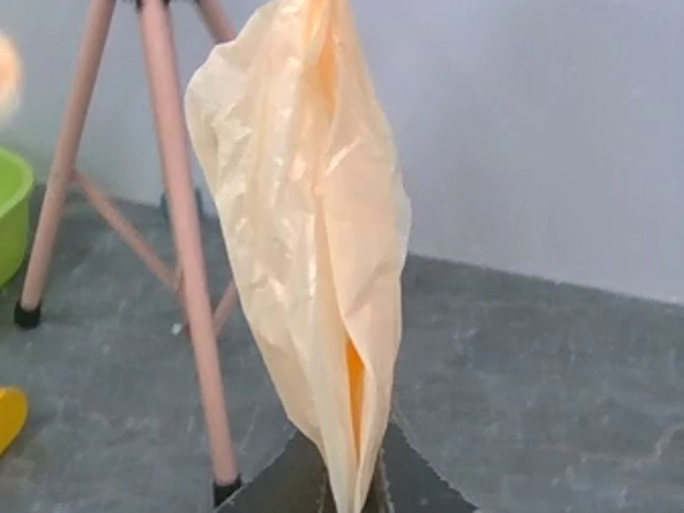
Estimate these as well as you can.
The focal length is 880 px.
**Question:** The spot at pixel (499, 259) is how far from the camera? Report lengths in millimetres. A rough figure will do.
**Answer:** roughly 731 mm

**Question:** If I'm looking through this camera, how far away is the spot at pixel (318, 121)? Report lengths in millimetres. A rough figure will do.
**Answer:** roughly 99 mm

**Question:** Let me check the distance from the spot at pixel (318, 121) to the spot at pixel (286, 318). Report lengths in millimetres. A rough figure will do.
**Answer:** roughly 22 mm

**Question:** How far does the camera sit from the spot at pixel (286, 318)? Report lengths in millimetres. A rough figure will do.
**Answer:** roughly 100 mm

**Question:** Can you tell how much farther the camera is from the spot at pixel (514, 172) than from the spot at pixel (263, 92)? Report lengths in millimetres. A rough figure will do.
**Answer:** roughly 578 mm

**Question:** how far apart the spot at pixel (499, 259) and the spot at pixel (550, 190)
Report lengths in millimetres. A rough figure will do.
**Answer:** roughly 81 mm

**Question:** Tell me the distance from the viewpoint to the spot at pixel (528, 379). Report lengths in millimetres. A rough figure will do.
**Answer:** roughly 628 mm

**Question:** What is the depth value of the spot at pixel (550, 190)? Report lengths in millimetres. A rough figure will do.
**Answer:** roughly 679 mm

